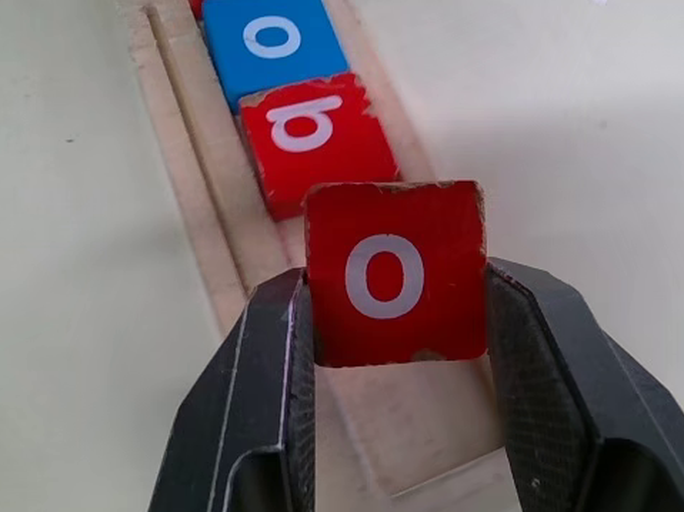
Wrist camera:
Q1. whats closer to the camera pixel column 22, row 90 or pixel column 377, row 268
A1. It's pixel column 377, row 268.

